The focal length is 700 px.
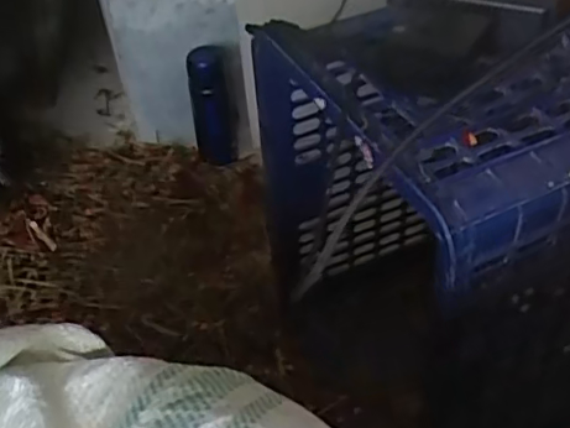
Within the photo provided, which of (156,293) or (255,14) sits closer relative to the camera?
(156,293)

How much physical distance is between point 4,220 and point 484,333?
2.708ft

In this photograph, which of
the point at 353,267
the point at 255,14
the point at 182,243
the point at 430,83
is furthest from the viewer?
the point at 255,14

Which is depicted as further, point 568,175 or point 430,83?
point 430,83

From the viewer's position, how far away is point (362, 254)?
1043mm

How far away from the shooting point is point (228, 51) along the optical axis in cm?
124.6

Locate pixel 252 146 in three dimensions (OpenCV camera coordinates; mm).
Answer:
(-61, -128, 1324)

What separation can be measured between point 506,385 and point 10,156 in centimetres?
90.0

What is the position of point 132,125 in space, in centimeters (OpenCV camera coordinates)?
(-29.7, -17.3, 134.8)

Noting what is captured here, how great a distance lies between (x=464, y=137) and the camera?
0.602 m

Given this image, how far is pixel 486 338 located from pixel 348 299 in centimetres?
41.7

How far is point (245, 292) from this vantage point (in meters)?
1.063

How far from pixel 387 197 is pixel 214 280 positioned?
0.978ft

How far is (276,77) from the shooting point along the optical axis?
82.8 centimetres

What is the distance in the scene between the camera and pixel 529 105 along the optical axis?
24.91 inches

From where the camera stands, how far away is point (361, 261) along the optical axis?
1.053 meters

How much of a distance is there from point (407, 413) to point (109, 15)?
2.425 feet

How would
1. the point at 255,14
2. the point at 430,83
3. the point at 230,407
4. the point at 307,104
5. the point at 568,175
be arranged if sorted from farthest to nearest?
the point at 255,14 > the point at 307,104 > the point at 430,83 > the point at 568,175 > the point at 230,407

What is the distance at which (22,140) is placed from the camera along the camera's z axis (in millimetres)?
1240

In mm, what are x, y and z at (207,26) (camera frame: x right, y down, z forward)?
(-139, -334, 1237)

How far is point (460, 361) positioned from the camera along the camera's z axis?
0.690m

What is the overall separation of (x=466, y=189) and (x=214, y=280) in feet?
1.961

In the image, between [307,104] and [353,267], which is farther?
[353,267]
